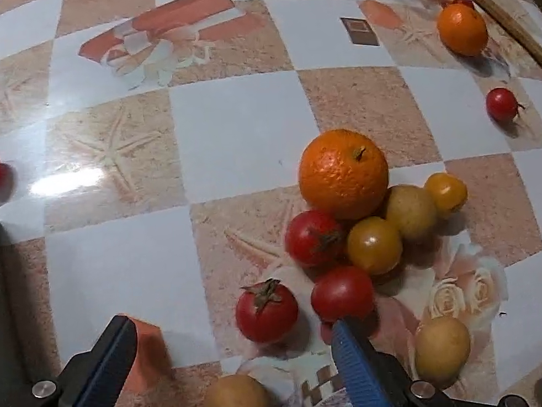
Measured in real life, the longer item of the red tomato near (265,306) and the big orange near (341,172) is the big orange.
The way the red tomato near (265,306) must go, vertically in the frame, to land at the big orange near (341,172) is up.
